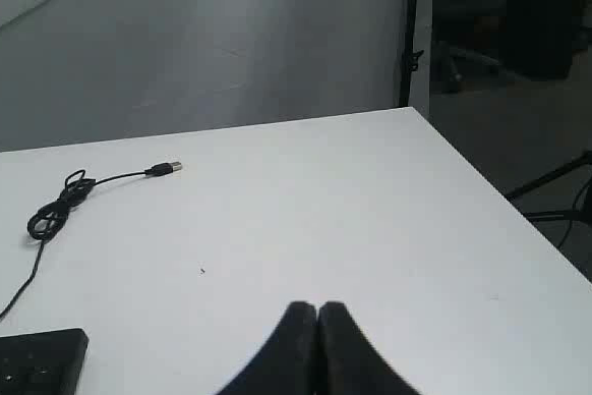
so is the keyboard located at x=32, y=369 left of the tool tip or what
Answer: yes
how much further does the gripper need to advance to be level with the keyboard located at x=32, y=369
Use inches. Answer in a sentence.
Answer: The along-axis distance from the fingertips to the keyboard located at x=32, y=369 works out to 6.1 inches.
